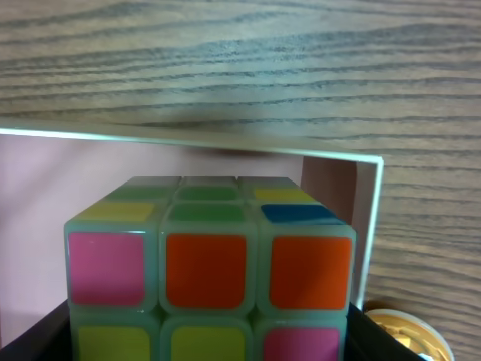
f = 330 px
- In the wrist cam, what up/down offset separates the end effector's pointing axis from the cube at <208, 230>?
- Up by 3.7cm.
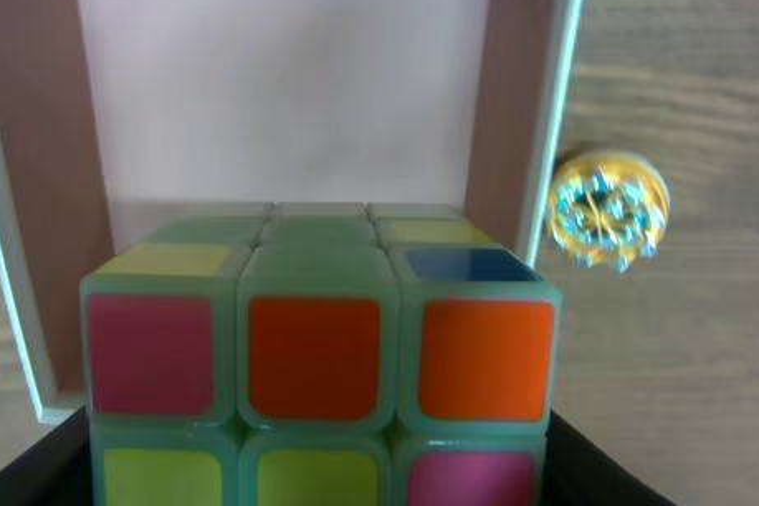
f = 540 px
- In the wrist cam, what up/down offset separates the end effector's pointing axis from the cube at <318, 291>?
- Up by 3.7cm.
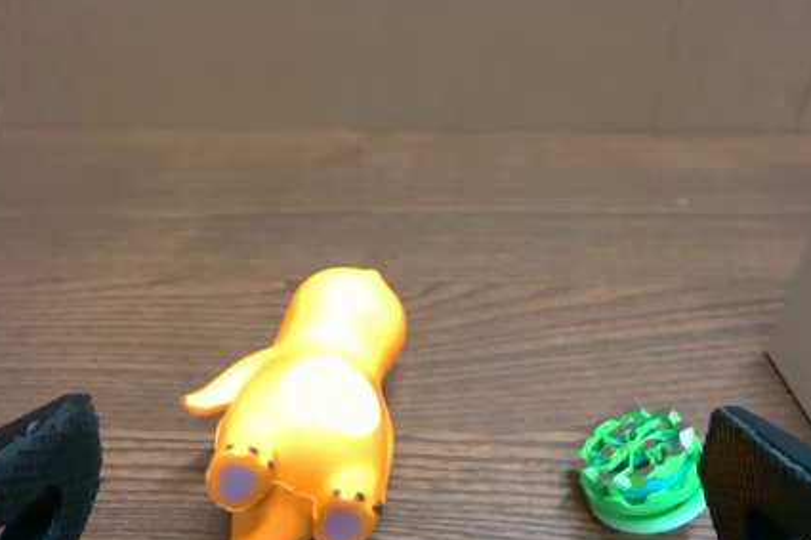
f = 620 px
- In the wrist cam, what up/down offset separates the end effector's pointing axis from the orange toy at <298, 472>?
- Down by 10.7cm.
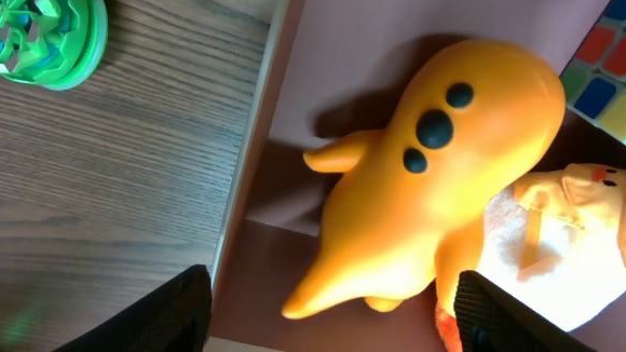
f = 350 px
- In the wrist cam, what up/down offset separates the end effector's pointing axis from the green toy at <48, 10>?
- Up by 6.5cm.
